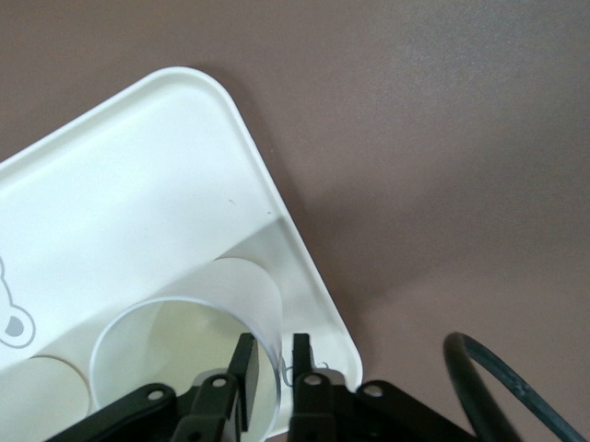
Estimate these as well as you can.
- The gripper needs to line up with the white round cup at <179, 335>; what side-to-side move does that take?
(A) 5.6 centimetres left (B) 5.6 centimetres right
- A
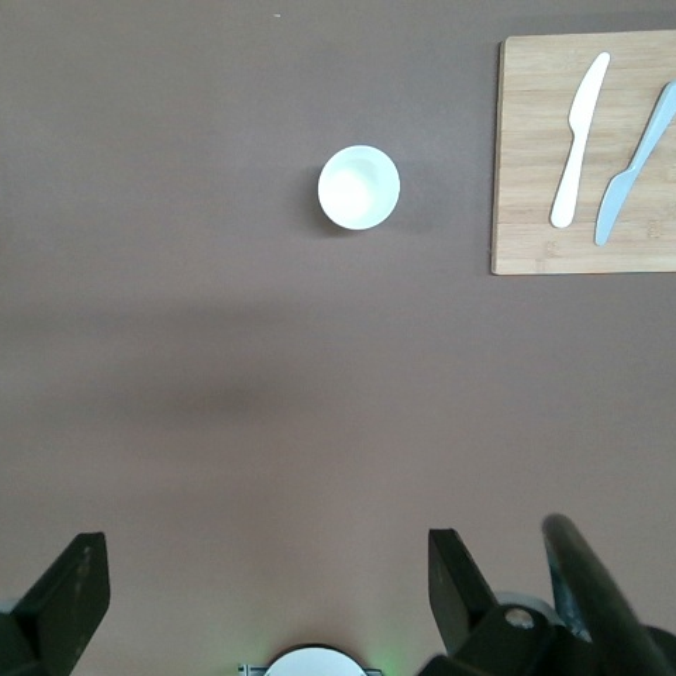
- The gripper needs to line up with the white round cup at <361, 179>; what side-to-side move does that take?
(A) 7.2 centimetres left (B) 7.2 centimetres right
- B
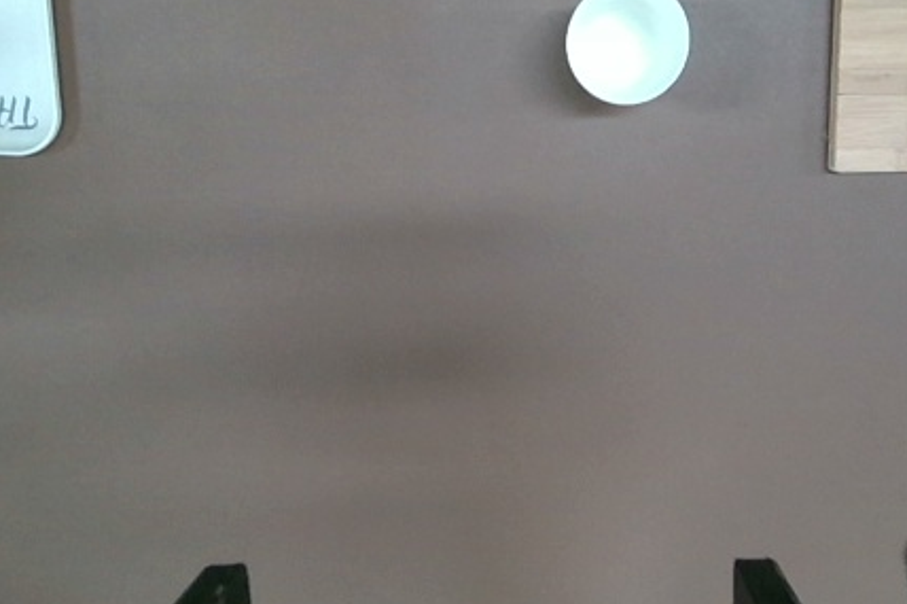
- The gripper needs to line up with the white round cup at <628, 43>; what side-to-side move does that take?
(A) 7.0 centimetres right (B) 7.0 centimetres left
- A
